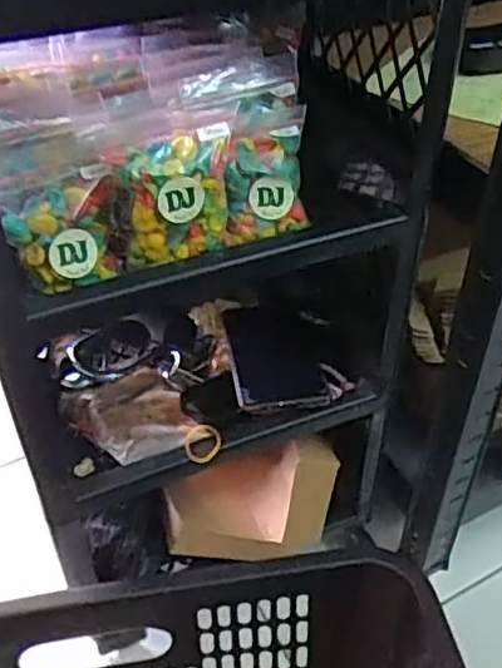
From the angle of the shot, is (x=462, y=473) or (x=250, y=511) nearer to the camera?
(x=462, y=473)

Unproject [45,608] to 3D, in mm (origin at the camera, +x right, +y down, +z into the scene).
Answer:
(-123, 164, 440)

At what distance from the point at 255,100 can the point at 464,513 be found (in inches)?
18.94

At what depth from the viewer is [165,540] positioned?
66.1 centimetres

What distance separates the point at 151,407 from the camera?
634 millimetres

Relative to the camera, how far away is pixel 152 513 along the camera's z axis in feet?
2.176

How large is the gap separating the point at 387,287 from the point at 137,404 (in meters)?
0.244

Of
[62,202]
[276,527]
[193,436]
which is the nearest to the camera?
[62,202]

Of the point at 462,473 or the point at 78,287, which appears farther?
the point at 462,473

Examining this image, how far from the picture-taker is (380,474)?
78.1 centimetres

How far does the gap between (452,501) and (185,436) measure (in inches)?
11.34

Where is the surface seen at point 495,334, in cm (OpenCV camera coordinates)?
(19.4, 0.0, 57.4)

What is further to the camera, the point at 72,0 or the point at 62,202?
the point at 62,202

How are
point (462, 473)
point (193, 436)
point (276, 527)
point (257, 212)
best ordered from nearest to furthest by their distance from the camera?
point (257, 212)
point (193, 436)
point (462, 473)
point (276, 527)

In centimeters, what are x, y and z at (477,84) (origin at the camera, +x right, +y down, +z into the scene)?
(18.2, -20.1, 57.8)

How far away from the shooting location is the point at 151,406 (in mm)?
635

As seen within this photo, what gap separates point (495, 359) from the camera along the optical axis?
0.591 m

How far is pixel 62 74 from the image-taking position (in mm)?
535

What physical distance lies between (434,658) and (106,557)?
32.5cm

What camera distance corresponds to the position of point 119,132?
47.5 centimetres

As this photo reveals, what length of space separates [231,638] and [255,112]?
1.168 feet

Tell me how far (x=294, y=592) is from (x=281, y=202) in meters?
0.257

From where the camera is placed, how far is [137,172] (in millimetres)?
425
